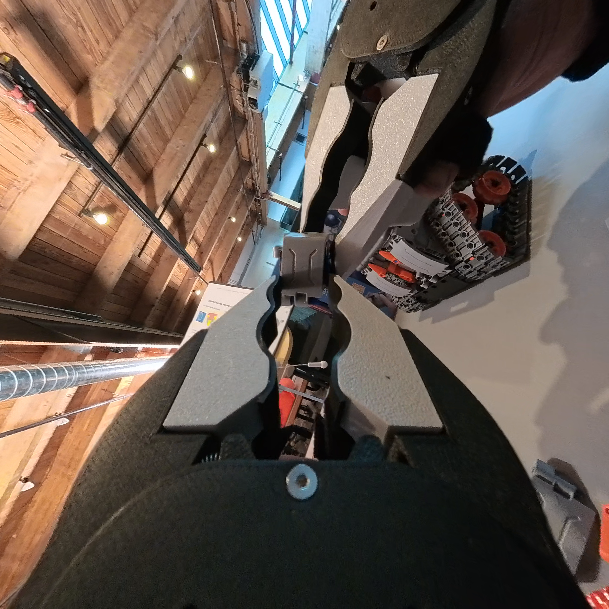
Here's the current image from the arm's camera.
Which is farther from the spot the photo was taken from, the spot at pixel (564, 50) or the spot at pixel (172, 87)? the spot at pixel (172, 87)
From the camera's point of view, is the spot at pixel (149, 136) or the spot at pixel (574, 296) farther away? the spot at pixel (149, 136)
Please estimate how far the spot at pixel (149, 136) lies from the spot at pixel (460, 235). 4318 mm
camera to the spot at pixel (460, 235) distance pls 233 mm
